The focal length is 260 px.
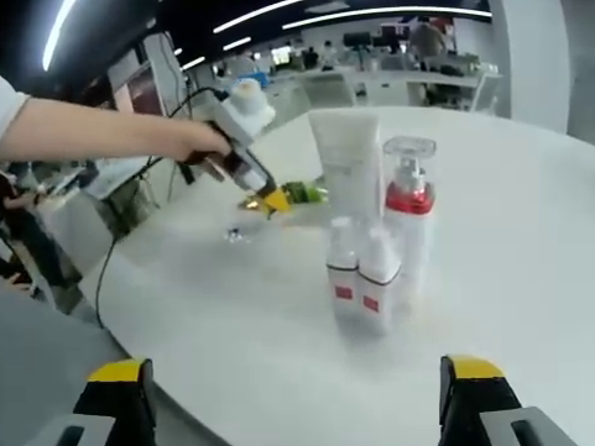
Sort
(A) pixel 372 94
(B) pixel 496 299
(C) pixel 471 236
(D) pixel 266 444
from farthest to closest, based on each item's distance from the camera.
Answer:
(A) pixel 372 94 → (C) pixel 471 236 → (B) pixel 496 299 → (D) pixel 266 444

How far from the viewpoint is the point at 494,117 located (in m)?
0.757

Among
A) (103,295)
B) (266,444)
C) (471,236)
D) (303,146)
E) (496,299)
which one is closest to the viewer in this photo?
(266,444)

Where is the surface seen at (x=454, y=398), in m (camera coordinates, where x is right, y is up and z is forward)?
(0.054, -0.058, 0.062)

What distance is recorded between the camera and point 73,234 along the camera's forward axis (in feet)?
4.338

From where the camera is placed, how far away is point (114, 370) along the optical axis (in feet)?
0.238

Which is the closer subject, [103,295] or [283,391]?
[283,391]

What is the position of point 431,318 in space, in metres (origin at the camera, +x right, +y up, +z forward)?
(0.137, -0.094, 0.230)

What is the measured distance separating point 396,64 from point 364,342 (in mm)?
4351

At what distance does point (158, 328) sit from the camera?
29.3 cm

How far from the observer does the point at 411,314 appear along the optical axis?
24.0 centimetres

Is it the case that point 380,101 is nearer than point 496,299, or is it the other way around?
point 496,299

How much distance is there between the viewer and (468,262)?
0.273 m

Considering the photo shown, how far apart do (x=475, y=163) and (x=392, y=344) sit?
1.537 ft

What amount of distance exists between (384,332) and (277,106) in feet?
8.905

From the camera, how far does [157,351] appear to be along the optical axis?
0.261 metres

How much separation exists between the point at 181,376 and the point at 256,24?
5.502 metres

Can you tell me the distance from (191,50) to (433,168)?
5.484 m

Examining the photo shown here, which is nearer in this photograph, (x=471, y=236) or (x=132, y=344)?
(x=132, y=344)

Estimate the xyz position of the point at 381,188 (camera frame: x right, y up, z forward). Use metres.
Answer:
(0.074, 0.031, 0.222)

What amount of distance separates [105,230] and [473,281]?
2038mm

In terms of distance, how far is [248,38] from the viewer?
415.2 cm

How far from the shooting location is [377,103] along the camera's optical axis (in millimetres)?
2174
